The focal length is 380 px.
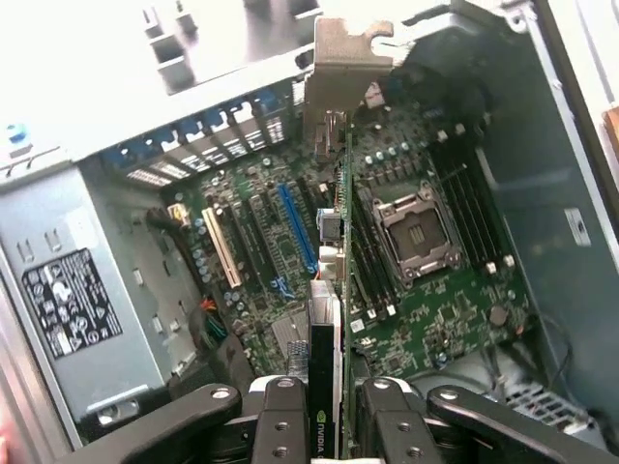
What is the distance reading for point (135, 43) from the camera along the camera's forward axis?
0.418 metres

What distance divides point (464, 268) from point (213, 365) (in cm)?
27.6

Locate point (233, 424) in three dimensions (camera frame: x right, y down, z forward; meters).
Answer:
(-0.019, 0.047, 0.093)

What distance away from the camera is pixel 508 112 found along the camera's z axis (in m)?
0.330

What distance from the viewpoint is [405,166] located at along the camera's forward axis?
0.402 meters

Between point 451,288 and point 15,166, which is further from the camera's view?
point 451,288

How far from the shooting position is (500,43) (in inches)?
11.53

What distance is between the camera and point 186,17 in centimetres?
39.5

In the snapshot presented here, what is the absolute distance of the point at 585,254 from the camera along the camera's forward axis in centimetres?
30.2

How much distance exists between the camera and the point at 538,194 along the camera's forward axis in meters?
0.334

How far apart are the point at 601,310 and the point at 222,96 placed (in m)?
0.337

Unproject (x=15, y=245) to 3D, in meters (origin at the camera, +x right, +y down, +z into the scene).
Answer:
(-0.199, 0.006, 0.256)

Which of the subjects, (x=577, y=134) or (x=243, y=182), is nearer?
(x=577, y=134)

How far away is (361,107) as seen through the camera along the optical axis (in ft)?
1.323

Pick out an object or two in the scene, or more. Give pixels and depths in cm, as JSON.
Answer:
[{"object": "motherboard", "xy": [435, 309], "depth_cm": 40.9}]

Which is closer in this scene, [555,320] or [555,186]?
[555,186]

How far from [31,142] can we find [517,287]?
0.461 meters

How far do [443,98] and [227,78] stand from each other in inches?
9.93
